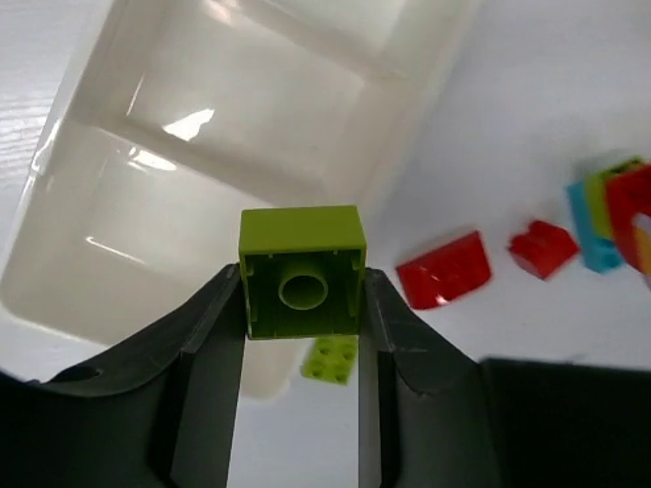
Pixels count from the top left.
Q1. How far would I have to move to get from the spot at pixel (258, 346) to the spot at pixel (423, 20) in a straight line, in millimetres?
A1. 192mm.

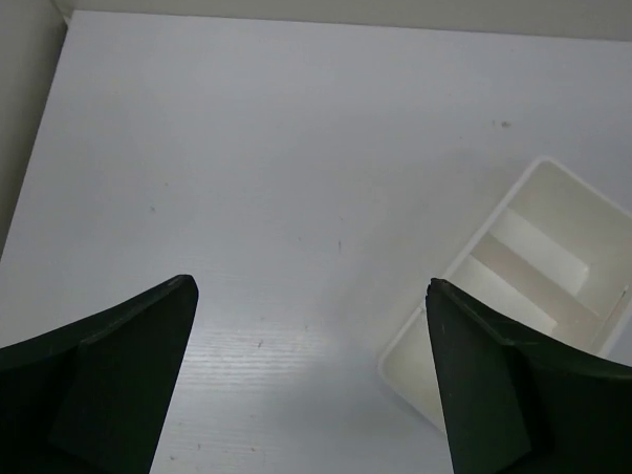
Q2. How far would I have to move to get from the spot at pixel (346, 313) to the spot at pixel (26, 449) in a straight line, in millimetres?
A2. 375mm.

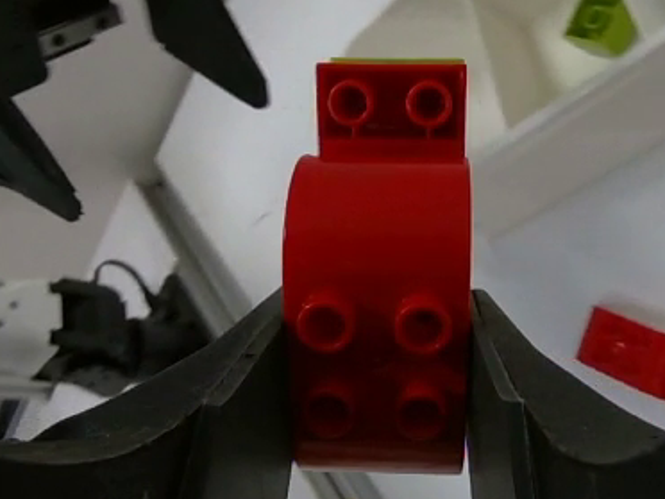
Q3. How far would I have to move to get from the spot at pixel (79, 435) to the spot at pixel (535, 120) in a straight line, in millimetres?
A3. 289mm.

